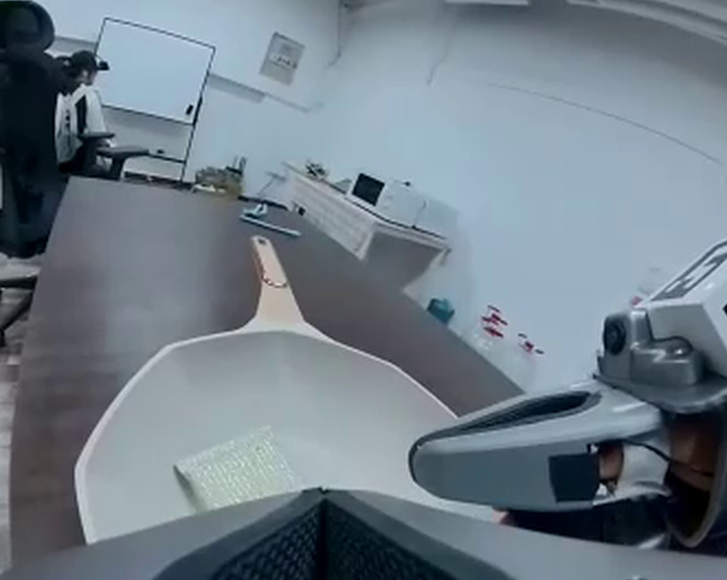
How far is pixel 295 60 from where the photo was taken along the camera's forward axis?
4333 mm

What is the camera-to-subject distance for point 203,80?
3558mm

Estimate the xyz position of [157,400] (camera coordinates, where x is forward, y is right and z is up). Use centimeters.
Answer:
(20.0, -14.7, -7.7)

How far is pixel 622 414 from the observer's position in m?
0.107

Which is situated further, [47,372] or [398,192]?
[398,192]

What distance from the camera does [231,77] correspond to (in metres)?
3.864

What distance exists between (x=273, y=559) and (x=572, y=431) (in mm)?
111

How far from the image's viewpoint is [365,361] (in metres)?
0.342

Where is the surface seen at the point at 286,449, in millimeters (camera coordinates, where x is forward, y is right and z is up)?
(291, -72, -154)

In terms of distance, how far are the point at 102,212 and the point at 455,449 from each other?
2.703 ft

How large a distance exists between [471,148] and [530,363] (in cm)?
201.1

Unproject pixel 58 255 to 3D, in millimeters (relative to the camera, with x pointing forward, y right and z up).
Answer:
(403, -478, 70)

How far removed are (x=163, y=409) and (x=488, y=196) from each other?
10.046 feet

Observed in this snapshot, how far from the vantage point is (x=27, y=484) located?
0.144m

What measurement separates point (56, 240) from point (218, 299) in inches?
12.59

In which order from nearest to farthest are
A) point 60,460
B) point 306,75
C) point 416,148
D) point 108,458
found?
1. point 108,458
2. point 60,460
3. point 416,148
4. point 306,75

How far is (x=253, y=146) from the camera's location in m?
4.478

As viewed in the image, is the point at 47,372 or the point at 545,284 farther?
the point at 545,284

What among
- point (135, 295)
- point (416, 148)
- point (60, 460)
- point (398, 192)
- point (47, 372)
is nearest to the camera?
point (60, 460)

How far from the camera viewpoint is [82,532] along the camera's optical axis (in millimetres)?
142

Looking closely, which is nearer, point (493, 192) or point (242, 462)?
point (242, 462)

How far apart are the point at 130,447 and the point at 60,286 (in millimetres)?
342

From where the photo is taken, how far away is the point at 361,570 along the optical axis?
0.249 ft
